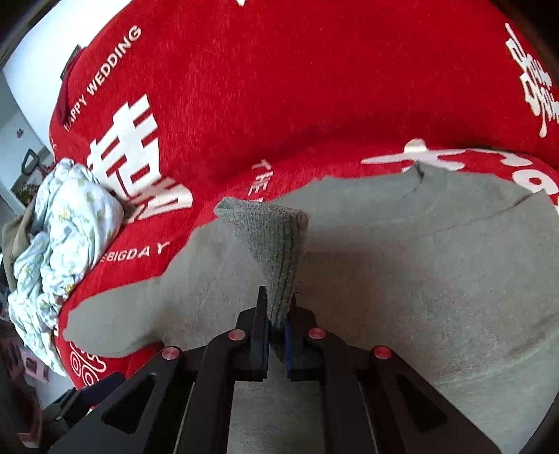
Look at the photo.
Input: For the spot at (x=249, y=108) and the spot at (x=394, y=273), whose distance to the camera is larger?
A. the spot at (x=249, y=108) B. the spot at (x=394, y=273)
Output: A.
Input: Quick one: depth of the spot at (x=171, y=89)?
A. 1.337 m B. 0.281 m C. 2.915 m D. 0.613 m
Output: B.
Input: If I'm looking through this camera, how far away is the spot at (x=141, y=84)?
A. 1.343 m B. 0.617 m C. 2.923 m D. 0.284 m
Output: D.
